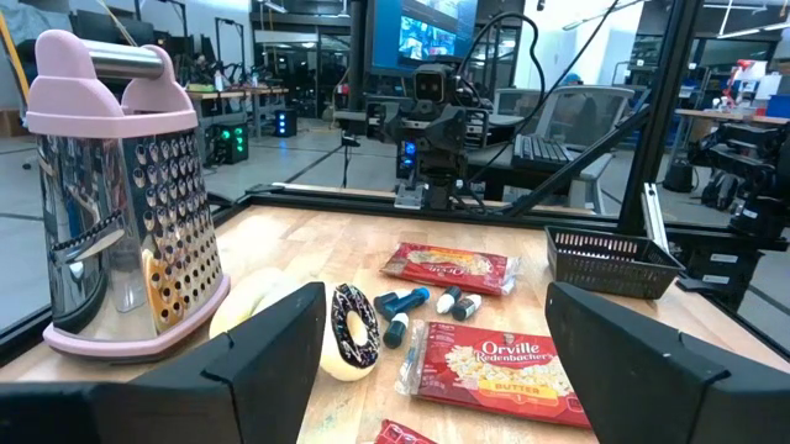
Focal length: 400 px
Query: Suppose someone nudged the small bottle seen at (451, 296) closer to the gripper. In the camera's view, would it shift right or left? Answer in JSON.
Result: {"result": "left"}
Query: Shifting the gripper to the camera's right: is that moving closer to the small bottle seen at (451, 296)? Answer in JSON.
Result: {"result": "yes"}
